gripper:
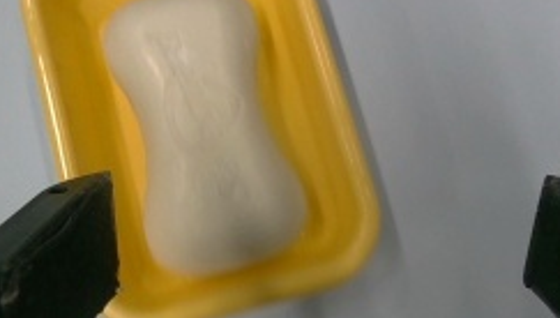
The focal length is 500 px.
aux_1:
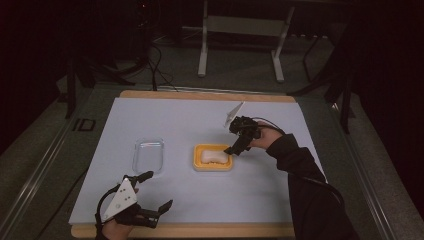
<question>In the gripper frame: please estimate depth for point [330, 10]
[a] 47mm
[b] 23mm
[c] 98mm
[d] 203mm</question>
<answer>[d] 203mm</answer>
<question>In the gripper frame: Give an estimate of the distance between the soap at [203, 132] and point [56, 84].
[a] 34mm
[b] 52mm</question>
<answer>[b] 52mm</answer>
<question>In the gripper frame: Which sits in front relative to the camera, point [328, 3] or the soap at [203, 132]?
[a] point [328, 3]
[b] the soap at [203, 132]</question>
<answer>[b] the soap at [203, 132]</answer>
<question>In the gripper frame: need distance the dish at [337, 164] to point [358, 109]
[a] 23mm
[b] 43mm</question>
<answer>[b] 43mm</answer>
